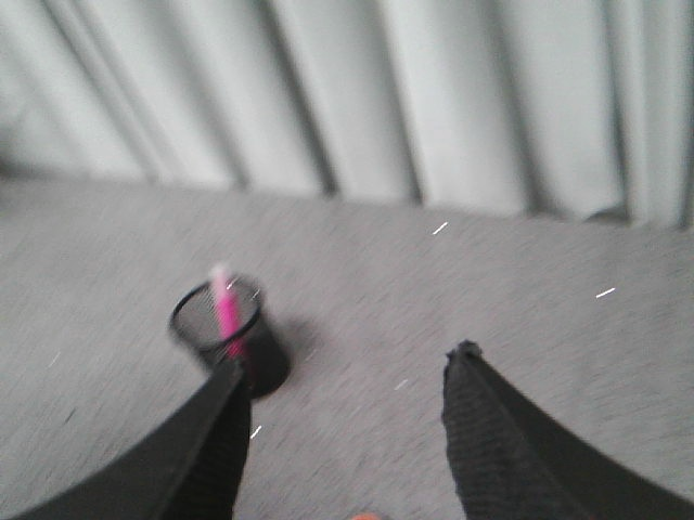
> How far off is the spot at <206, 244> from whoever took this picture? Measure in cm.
approximately 73.7 centimeters
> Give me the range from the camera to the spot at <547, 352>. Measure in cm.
approximately 48.2 centimeters
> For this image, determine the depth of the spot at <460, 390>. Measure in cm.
approximately 10.0 centimeters
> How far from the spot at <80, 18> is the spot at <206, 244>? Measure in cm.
approximately 35.3 centimeters
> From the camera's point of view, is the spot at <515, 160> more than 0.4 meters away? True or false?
true
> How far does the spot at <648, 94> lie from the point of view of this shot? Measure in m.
approximately 0.521 meters
